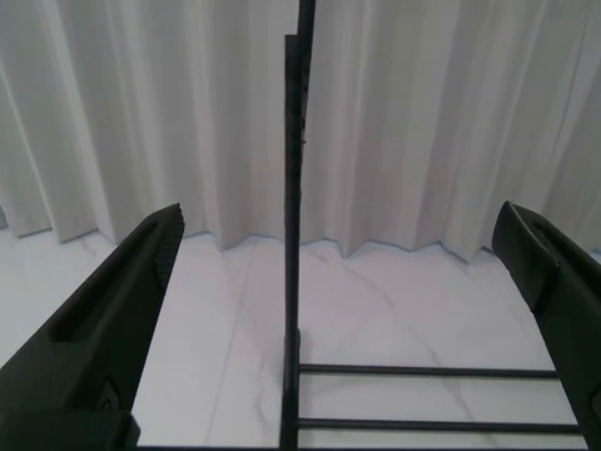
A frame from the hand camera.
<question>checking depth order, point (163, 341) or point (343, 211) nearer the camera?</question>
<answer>point (163, 341)</answer>
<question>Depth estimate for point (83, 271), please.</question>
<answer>1.28 metres</answer>
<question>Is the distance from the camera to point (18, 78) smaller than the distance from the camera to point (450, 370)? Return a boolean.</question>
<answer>false</answer>
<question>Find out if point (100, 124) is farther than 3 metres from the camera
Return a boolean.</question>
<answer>false</answer>
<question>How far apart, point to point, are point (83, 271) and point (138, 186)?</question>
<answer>0.32 metres</answer>
